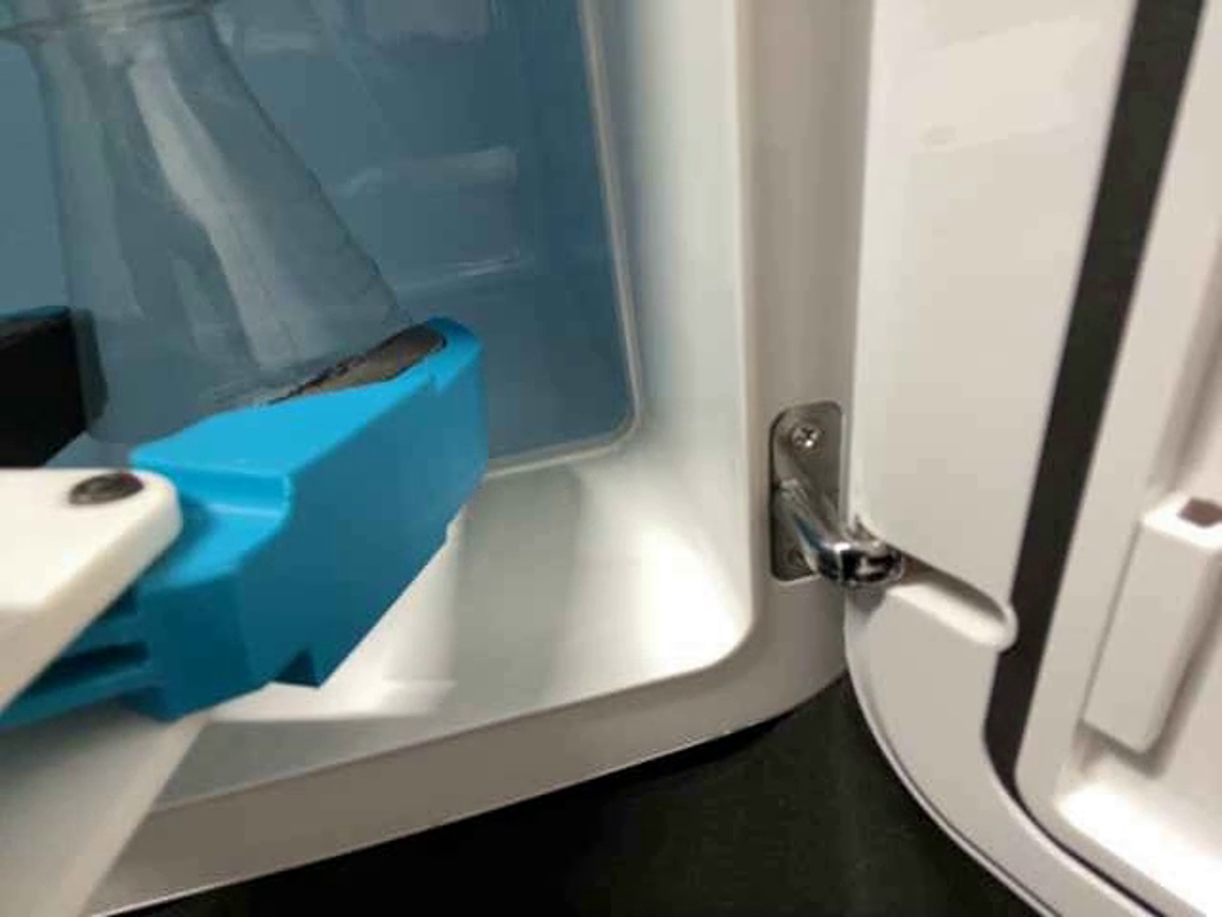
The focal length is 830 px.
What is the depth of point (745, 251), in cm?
11.5
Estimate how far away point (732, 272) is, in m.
0.12
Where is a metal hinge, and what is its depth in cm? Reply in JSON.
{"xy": [825, 545], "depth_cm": 12.7}
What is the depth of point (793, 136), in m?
0.11
